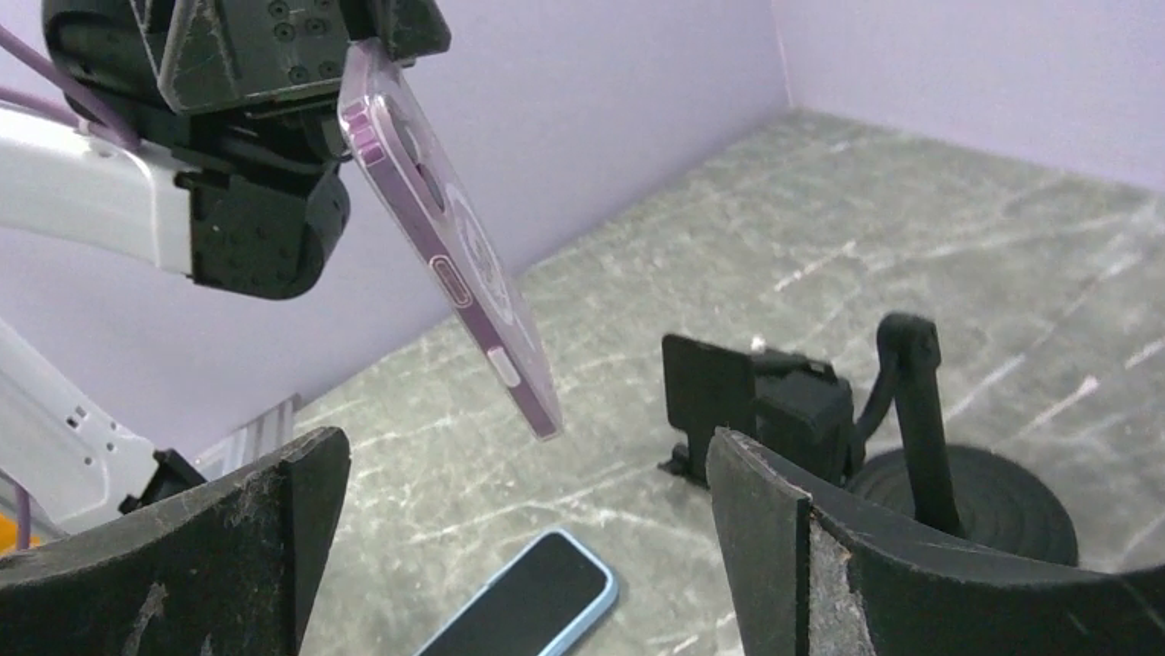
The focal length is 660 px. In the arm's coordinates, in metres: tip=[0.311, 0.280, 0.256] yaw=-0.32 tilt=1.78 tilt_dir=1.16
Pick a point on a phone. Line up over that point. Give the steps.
Phone: pixel (542, 603)
Going straight down, the gripper lands: below the picture
Gap right in the picture ≈ -0.108 m
Gap up in the picture ≈ 0.132 m
Picture right, in the arm's axes = (cos(yaw), sin(yaw)) = (cos(-0.32), sin(-0.32)) = (0.949, -0.315)
Picture up, in the arm's axes = (-sin(yaw), cos(yaw)) = (0.315, 0.949)
Move = gap right × picture right + gap up × picture up = -0.108 × (0.949, -0.315) + 0.132 × (0.315, 0.949) = (-0.061, 0.159) m
Target = tip + move = (0.311, 0.280) + (-0.061, 0.159) = (0.250, 0.439) m
Length of the move = √((-0.061)² + 0.159²) = 0.170 m
Lined up before the move (within 0.02 m)? 0.170 ≥ 0.02, so no
